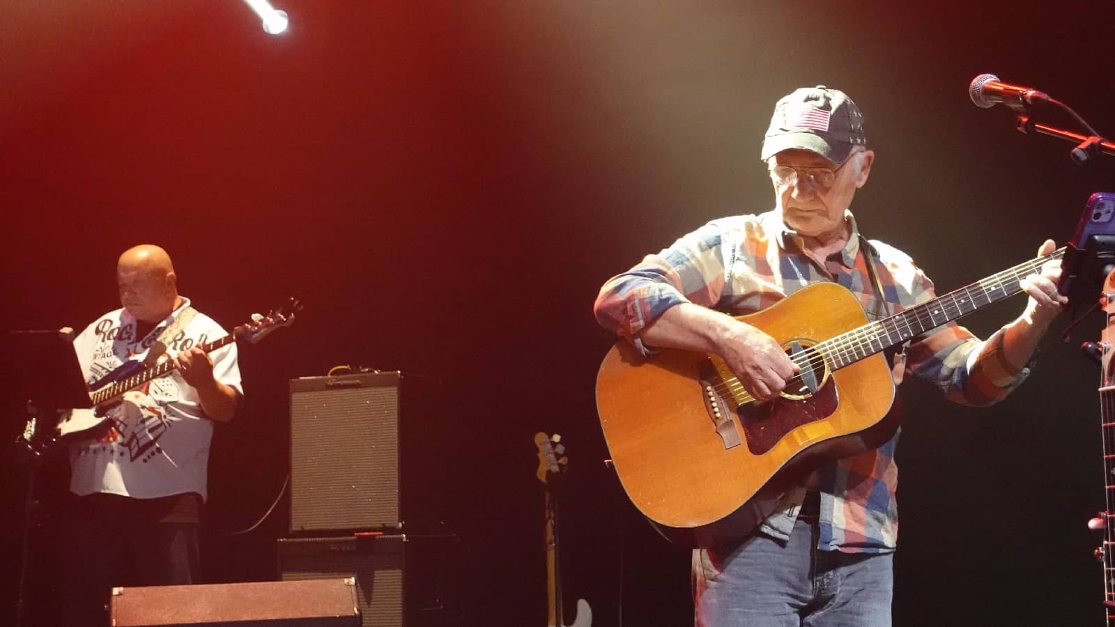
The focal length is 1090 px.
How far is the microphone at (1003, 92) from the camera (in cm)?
237.3
